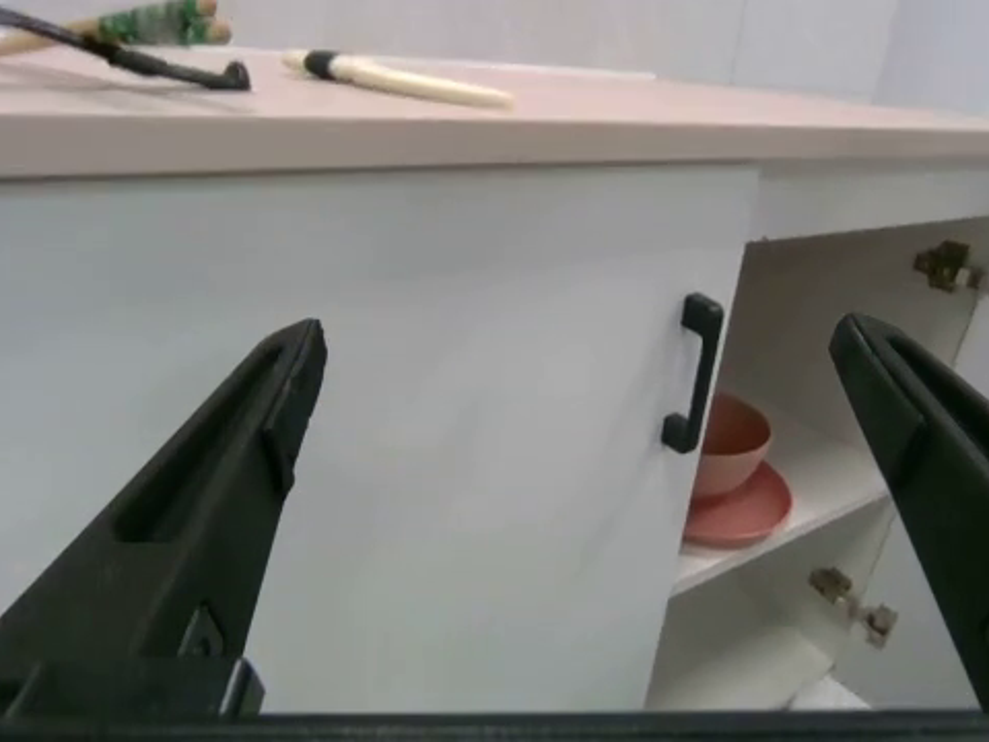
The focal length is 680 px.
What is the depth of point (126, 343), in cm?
23.3
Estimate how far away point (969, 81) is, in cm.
117.0
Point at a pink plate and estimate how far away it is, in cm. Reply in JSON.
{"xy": [732, 518], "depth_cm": 62.5}
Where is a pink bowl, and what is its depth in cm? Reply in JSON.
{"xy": [732, 473], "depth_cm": 62.4}
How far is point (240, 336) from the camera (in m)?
0.254
